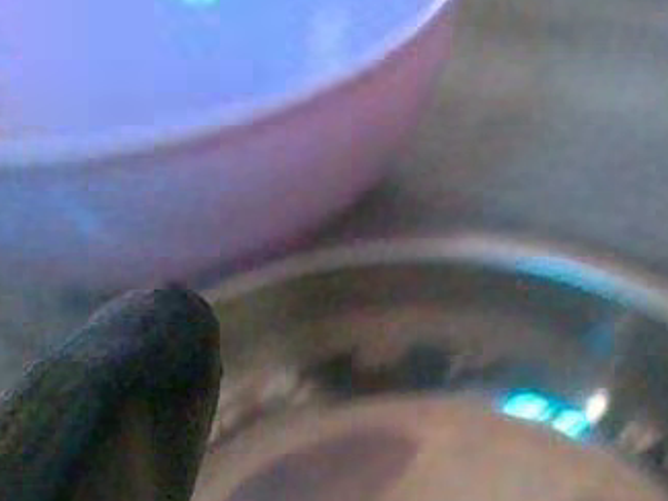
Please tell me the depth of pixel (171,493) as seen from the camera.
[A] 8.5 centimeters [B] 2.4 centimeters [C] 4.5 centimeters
A
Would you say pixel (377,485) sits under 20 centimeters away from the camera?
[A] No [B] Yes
B
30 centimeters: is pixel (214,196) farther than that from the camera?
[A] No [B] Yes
A
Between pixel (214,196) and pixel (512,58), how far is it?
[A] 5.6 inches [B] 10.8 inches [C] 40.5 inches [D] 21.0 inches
A
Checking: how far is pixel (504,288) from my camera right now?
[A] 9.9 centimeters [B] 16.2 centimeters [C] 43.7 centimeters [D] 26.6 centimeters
B
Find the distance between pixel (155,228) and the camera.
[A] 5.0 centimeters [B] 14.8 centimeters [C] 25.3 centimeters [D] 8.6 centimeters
B
